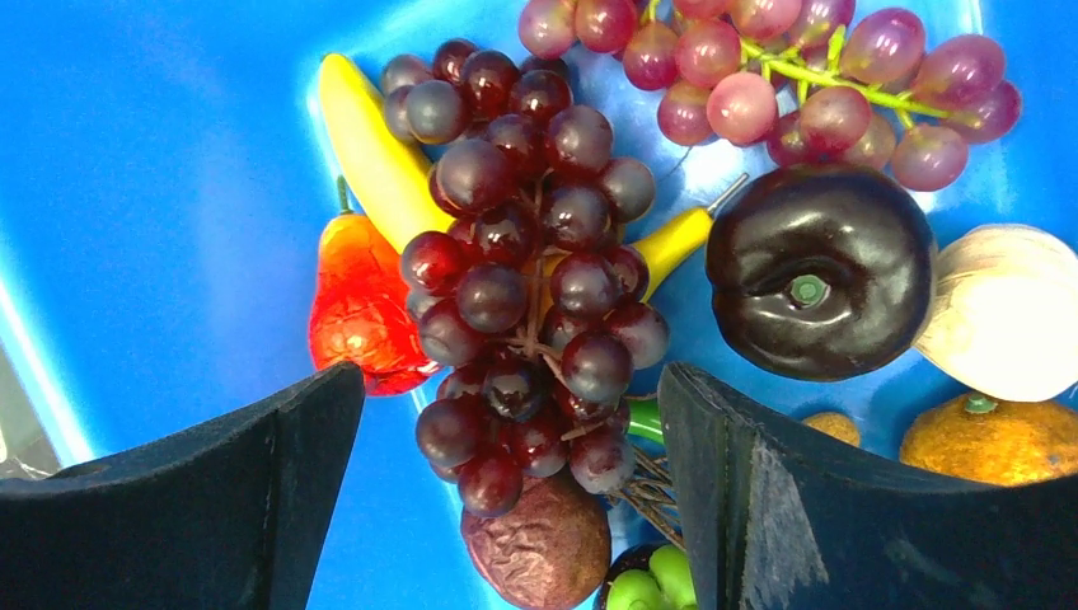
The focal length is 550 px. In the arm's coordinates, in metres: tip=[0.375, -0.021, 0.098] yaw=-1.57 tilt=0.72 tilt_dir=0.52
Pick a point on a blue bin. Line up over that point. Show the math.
Blue bin: pixel (169, 196)
Where the gripper would land: (539, 349)
Offset right in the picture ≈ -0.131 m
Offset up in the picture ≈ 0.043 m
Picture right, in the arm's axes = (cos(yaw), sin(yaw)) = (cos(-1.57), sin(-1.57)) = (0.001, -1.000)
Picture up, in the arm's axes = (-sin(yaw), cos(yaw)) = (1.000, 0.001)
Move = offset right * picture right + offset up * picture up = -0.131 * (0.001, -1.000) + 0.043 * (1.000, 0.001) = (0.043, 0.131) m
New position = tip + move = (0.375, -0.021) + (0.043, 0.131) = (0.418, 0.110) m
Length of the move = sqrt(0.043^2 + 0.131^2) = 0.138 m
Lined up before moving (within 0.02 m)? 0.138 >= 0.02, so no
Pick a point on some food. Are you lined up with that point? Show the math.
Food: pixel (821, 242)
Where the gripper would land: (539, 349)
Offset right in the picture ≈ 0.074 m
Offset up in the picture ≈ 0.037 m
Picture right, in the arm's axes = (cos(yaw), sin(yaw)) = (cos(-1.57), sin(-1.57)) = (0.001, -1.000)
Picture up, in the arm's axes = (-sin(yaw), cos(yaw)) = (1.000, 0.001)
Move = offset right * picture right + offset up * picture up = 0.074 * (0.001, -1.000) + 0.037 * (1.000, 0.001) = (0.037, -0.074) m
New position = tip + move = (0.375, -0.021) + (0.037, -0.074) = (0.412, -0.095) m
Length of the move = sqrt(0.037^2 + (-0.074)^2) = 0.083 m
Lined up (within 0.02 m)? 0.083 >= 0.02, so no
